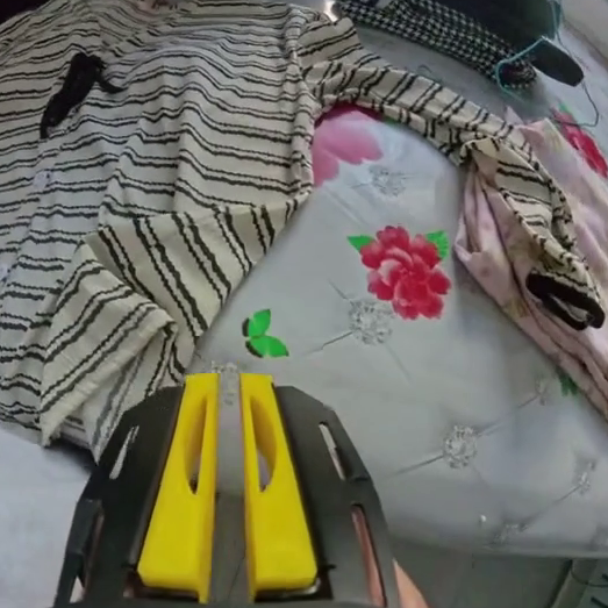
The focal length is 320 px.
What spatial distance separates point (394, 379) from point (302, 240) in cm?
13.7

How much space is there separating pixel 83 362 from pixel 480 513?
0.374 meters

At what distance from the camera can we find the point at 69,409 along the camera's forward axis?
0.200 meters

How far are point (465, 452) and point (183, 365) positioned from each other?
0.816 feet

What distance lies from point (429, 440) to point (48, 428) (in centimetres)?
31.8

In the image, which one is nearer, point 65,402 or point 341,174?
point 65,402

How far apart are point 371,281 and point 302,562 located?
0.813 feet

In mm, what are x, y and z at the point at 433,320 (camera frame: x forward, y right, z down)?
(283, 113, 10)

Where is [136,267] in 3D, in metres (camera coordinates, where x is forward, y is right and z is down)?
(0.247, -0.135, -0.035)

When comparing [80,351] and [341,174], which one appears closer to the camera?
[80,351]

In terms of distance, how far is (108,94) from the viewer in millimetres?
309

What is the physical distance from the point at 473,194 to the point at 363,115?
0.142 meters

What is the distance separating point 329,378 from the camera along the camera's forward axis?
250 millimetres

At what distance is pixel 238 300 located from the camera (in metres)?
0.259

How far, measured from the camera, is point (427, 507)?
0.234m

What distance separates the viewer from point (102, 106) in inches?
11.89

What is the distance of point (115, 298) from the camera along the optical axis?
23.4 centimetres

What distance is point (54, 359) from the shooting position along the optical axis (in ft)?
0.686

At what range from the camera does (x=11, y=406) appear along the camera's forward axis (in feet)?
0.649

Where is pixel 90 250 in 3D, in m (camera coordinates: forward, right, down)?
(0.246, -0.182, -0.056)
